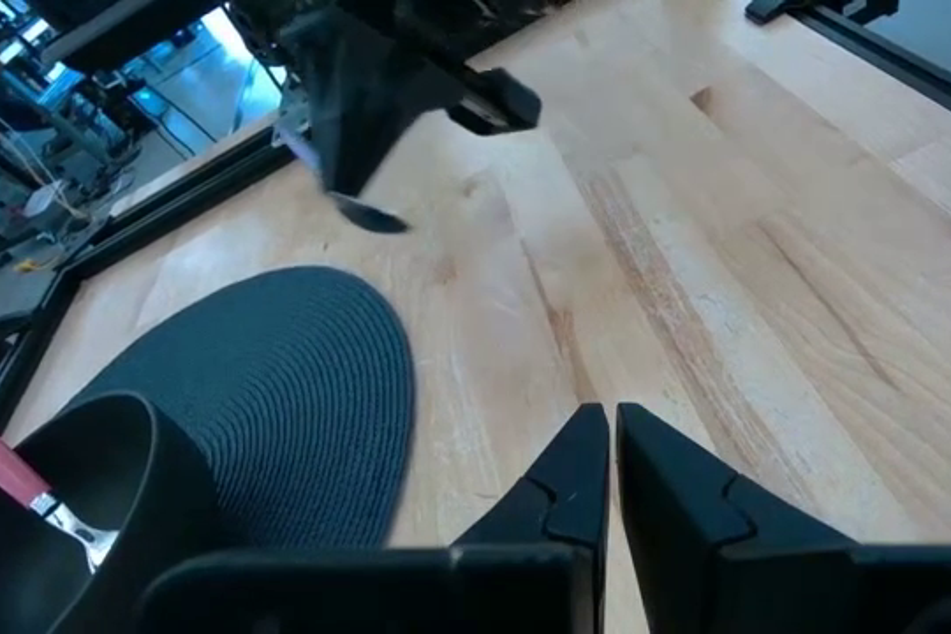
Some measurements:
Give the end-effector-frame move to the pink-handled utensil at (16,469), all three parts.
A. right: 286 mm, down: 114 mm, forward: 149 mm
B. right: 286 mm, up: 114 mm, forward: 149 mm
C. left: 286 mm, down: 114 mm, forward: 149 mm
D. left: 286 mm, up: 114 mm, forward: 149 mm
C

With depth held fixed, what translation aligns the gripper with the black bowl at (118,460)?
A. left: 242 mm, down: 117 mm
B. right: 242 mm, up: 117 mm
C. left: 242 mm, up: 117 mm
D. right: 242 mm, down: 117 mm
A

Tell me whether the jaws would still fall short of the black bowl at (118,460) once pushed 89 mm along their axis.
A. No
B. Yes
B

